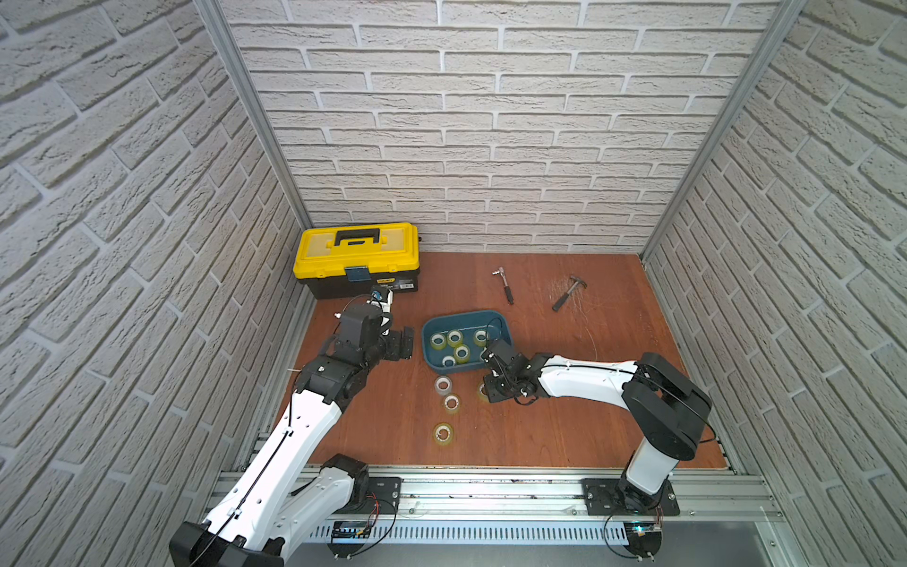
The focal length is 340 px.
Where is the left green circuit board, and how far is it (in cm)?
(352, 528), 74.0 cm
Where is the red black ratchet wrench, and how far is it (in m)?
(510, 298), 1.100 m
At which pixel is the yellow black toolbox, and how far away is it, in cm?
(332, 261), 99.0 cm
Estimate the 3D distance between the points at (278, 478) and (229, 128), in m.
0.77
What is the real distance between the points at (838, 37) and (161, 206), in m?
1.26
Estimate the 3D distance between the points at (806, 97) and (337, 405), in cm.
104.1
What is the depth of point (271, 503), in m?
0.41
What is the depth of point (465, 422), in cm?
86.3
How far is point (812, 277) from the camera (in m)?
0.67
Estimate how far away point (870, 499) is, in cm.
57.3
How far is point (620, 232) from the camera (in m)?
1.20
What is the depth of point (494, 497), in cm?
77.0
